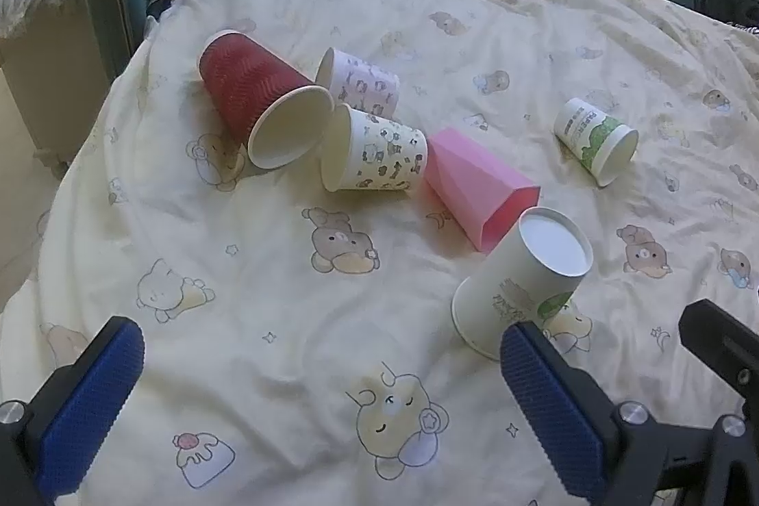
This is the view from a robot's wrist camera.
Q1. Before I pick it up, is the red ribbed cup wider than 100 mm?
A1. Nope

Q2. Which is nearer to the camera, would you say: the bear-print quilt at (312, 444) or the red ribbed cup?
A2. the bear-print quilt

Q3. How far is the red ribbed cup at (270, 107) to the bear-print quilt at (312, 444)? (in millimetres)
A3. Around 234 mm, point to point.

